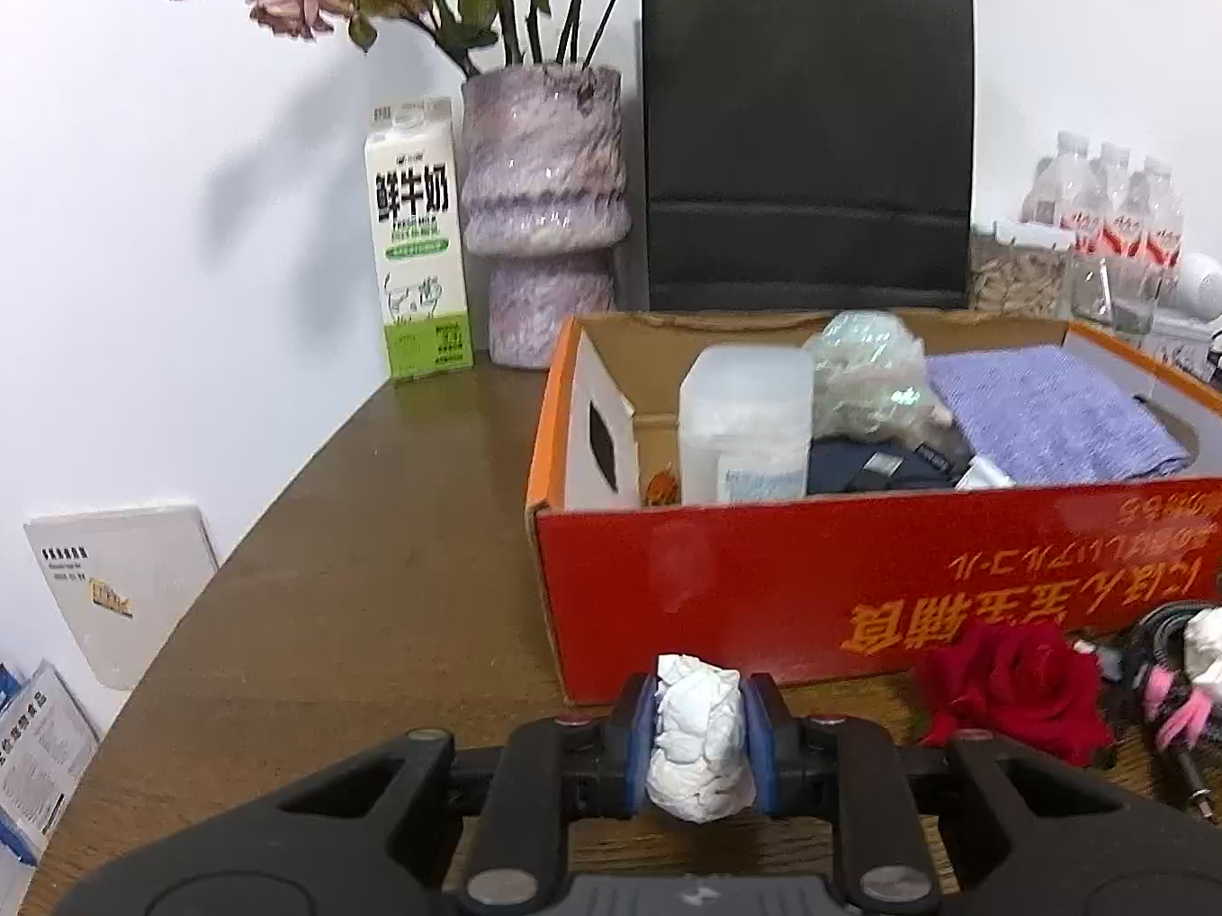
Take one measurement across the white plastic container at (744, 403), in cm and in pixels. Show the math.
Actual size ≈ 4.4 cm
Edge pixels: (678, 424), (811, 424)
Apparent size = 811 - 678 = 133 px
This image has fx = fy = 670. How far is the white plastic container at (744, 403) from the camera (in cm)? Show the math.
Distance = focal length * actual size / apparent size = 670 * 4.4 / 133 = 22.2 cm
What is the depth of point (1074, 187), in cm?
51.9
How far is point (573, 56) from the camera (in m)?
0.393
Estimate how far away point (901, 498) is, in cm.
17.4
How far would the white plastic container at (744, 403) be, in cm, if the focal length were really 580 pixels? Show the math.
Distance = focal length * actual size / apparent size = 580 * 4.4 / 133 = 19.2 cm
